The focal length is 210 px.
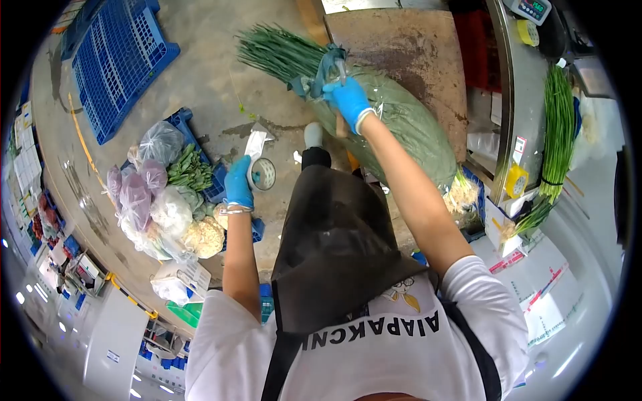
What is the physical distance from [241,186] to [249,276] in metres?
0.20

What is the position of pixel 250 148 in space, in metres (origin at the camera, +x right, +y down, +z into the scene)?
(-0.162, -0.121, 0.476)

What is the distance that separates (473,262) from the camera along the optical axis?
0.21 meters

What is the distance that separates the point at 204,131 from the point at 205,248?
80.8 centimetres

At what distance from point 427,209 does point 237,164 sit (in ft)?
1.37

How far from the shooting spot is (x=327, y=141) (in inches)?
46.24

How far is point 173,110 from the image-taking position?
105.5 centimetres

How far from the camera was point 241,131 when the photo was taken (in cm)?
117.3

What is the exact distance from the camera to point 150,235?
83.2cm

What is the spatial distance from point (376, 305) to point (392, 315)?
0.082ft

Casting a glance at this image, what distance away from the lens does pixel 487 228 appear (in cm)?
115.1

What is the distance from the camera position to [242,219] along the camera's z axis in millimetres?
426

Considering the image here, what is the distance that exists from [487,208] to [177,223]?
2.00 metres

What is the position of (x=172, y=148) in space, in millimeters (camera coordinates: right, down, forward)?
(-792, -273, 904)

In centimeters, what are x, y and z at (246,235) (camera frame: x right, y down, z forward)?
(-15.3, 8.0, 42.3)

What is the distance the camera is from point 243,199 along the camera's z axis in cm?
42.6

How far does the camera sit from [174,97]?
1.02 metres

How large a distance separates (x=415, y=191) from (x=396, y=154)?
72 mm
